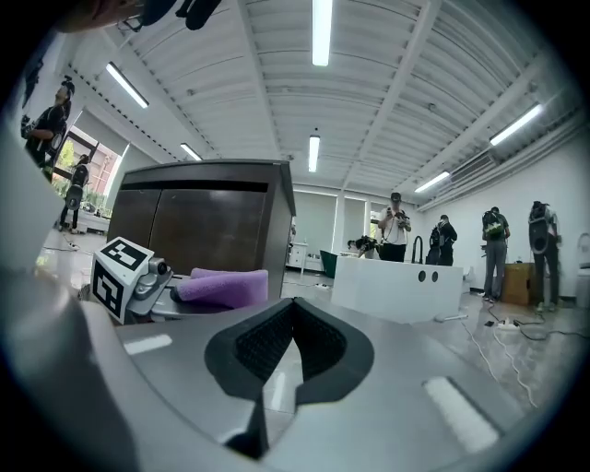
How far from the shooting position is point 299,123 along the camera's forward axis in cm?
236.4

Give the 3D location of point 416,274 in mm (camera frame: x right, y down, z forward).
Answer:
(1122, 434, 989)

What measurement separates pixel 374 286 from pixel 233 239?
1.172 meters

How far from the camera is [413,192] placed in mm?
3563

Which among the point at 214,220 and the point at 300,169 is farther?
the point at 300,169

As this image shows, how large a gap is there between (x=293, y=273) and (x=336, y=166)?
3.075 meters

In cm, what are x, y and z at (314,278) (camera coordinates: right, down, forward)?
(49.2, 118.6, 303.6)

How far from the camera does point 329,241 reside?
4346 mm

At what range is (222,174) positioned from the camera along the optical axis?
323 mm

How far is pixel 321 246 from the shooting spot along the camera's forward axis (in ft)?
14.221

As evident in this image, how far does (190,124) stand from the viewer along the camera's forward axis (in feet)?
7.498

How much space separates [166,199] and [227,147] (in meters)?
3.792

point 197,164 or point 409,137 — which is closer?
point 197,164

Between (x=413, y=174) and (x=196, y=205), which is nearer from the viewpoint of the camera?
(x=196, y=205)

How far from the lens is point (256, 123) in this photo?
2449 mm

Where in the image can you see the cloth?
(225, 286)

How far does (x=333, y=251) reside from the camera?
429.1 centimetres

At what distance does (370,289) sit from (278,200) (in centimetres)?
110.3
